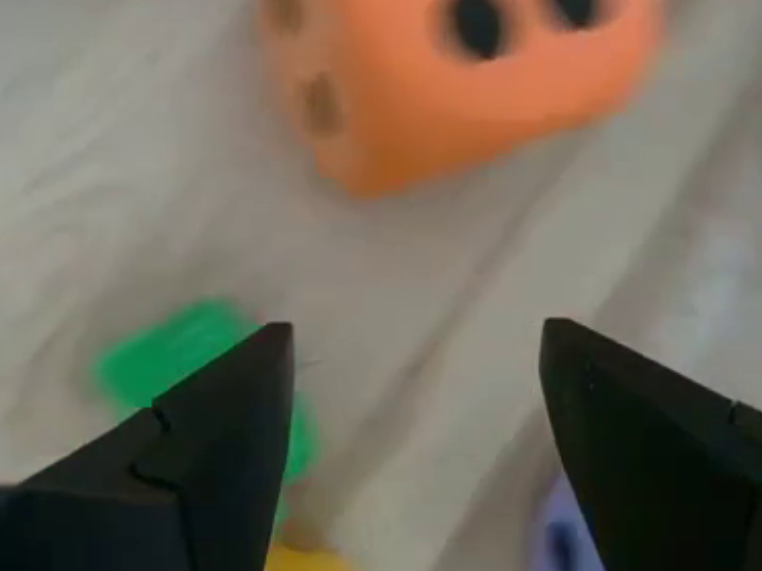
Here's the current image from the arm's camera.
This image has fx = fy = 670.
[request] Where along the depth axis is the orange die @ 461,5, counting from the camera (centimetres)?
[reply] 13.8
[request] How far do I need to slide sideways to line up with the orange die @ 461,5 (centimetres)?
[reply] right: 1.2
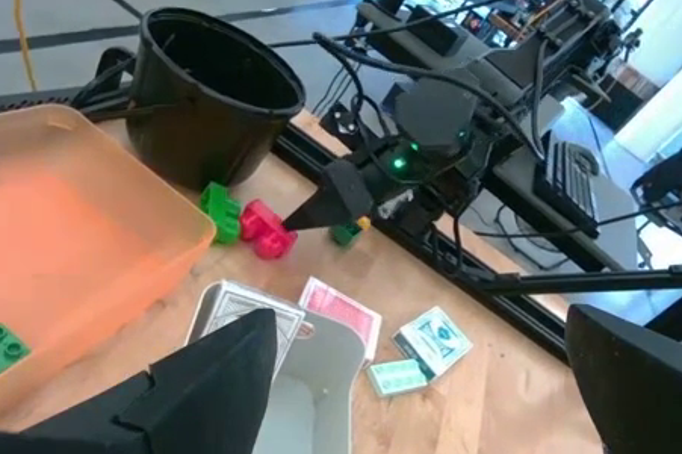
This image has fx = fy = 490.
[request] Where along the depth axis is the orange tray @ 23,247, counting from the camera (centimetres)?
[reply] 38.7
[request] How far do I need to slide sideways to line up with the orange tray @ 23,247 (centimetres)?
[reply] left: 29.1
